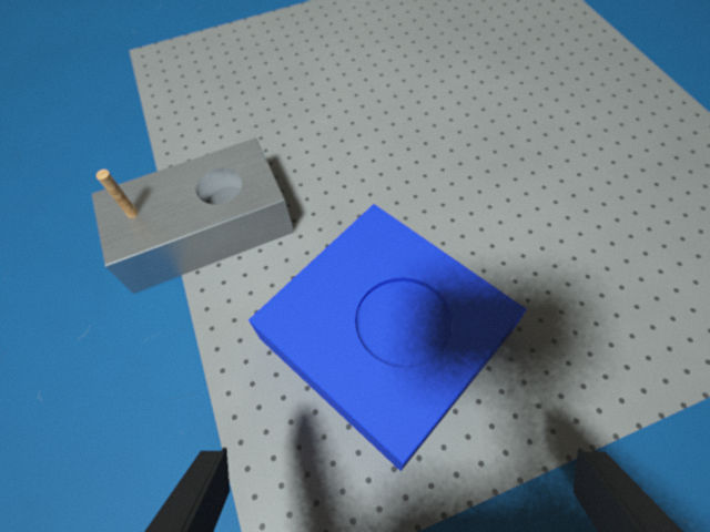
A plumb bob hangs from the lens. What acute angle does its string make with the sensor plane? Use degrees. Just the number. 60
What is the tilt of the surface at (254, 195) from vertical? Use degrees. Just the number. 90
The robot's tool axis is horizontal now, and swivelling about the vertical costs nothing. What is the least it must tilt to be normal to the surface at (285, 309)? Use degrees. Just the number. 90
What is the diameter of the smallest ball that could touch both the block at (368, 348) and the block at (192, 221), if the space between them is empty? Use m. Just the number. 0.03
